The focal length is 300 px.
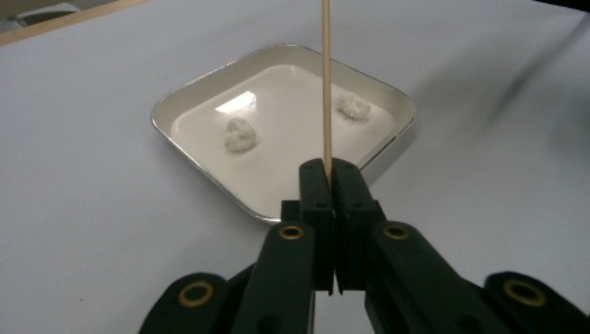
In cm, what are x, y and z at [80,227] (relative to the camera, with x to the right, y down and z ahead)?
(-12.5, 3.5, 17.3)

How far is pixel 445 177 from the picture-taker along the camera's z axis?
0.649ft

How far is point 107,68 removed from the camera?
0.28 m

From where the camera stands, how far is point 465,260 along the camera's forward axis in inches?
6.29

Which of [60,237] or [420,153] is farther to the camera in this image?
[420,153]

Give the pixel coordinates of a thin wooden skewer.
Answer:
(324, 84)

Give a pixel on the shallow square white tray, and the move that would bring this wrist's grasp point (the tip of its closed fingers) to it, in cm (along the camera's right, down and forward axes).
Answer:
(180,105), offset (-9.8, -5.6, 11.9)

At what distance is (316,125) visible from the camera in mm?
228

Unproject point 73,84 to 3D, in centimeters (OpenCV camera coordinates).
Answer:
(-20.0, -7.5, 26.9)

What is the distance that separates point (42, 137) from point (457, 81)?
1.124ft

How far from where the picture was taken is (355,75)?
0.25 m

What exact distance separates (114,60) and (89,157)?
0.444 feet

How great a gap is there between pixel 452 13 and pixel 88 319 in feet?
1.50

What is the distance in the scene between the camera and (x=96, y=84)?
10.60 inches

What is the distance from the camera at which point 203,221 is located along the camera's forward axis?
0.577ft

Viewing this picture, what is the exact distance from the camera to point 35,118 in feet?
0.78

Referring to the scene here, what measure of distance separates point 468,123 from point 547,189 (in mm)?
70

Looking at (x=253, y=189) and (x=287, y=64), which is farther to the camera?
(x=287, y=64)

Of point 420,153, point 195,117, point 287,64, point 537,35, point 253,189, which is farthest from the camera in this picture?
point 537,35
